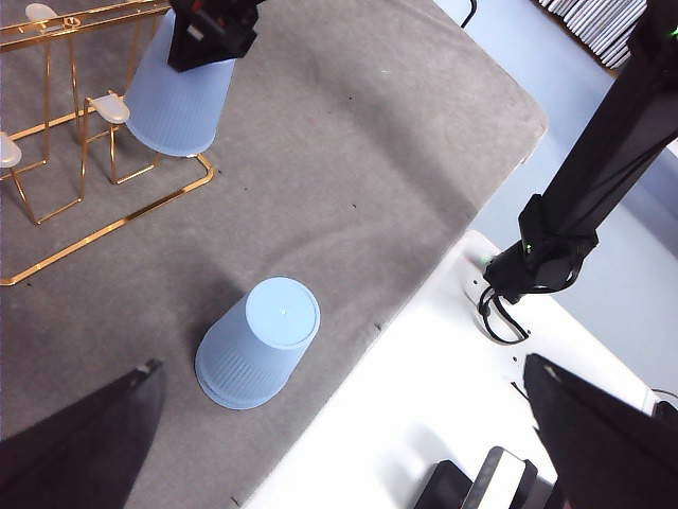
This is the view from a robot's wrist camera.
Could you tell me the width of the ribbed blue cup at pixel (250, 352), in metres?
The ribbed blue cup at pixel (250, 352) is roughly 0.070 m across.
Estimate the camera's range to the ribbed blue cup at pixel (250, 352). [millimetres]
Relative to the camera, the ribbed blue cup at pixel (250, 352) sits at a depth of 351 mm.
